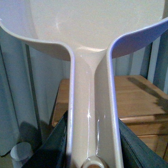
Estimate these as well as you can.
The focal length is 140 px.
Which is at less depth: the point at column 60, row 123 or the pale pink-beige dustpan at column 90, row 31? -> the point at column 60, row 123
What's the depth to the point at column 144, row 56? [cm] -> 81.6 cm
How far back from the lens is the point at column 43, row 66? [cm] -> 73.4 cm
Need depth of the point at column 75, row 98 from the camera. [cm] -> 8.4 cm
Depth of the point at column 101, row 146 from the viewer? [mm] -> 78 mm
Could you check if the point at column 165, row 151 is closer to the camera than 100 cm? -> yes
